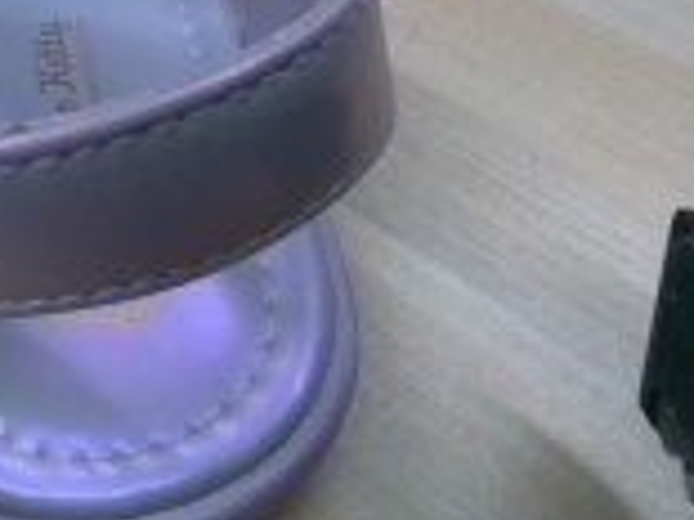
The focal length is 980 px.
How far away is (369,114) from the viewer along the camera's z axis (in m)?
0.078

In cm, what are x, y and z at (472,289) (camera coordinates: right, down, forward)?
(1.5, 0.3, 12.8)

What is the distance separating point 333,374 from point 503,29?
0.067 m

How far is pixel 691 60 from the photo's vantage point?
5.90 inches

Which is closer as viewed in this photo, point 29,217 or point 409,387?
point 29,217

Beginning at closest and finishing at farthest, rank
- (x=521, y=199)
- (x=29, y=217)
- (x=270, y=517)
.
(x=29, y=217) → (x=270, y=517) → (x=521, y=199)

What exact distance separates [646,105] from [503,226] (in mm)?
30

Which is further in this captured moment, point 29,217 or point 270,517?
point 270,517

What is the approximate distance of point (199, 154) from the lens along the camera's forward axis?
66 millimetres

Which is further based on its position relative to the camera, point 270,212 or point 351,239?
point 351,239

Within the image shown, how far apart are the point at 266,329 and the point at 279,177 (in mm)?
37

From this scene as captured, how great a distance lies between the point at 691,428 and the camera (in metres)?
0.094

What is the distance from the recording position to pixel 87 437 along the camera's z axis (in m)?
0.098

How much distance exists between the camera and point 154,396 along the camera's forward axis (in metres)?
0.101

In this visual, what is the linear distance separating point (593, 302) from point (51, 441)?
6.8 centimetres

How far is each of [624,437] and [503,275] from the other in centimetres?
2.3

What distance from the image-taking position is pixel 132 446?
0.098 meters

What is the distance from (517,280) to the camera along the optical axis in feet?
0.423

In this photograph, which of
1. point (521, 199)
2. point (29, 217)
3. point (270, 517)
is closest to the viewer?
point (29, 217)

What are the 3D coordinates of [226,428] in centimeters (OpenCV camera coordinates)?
(-1.3, 1.7, 10.0)

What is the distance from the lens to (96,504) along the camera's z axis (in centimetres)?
9.4

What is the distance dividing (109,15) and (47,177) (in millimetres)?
66

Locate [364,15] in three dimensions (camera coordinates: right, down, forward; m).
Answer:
(0.001, -0.019, 0.075)
